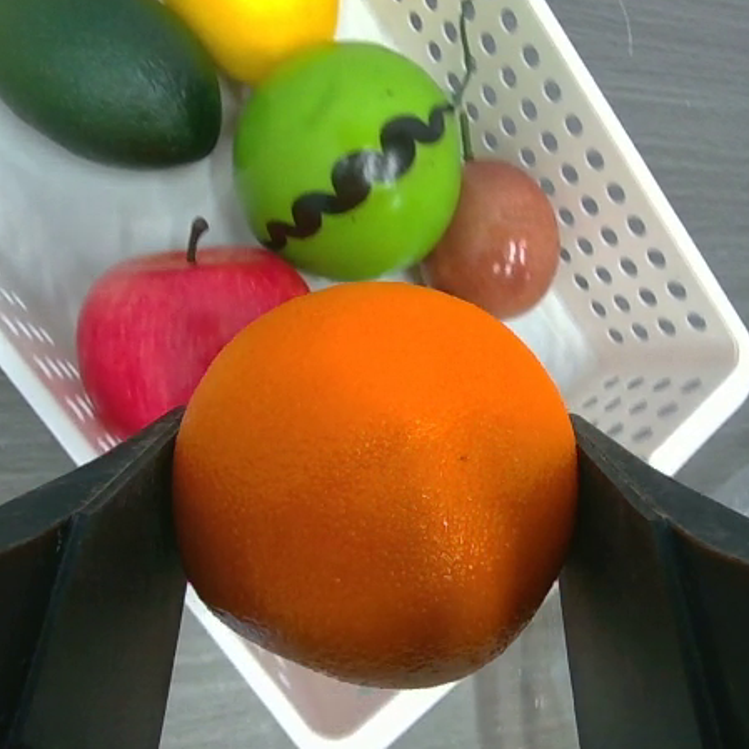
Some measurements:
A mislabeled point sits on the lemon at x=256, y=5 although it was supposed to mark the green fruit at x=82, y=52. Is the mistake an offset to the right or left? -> right
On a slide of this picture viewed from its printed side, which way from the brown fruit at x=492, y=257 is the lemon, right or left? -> left
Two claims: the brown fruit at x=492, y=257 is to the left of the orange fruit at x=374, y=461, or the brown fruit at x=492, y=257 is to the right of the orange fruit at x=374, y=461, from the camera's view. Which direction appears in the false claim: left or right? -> left
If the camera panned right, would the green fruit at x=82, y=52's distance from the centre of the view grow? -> yes
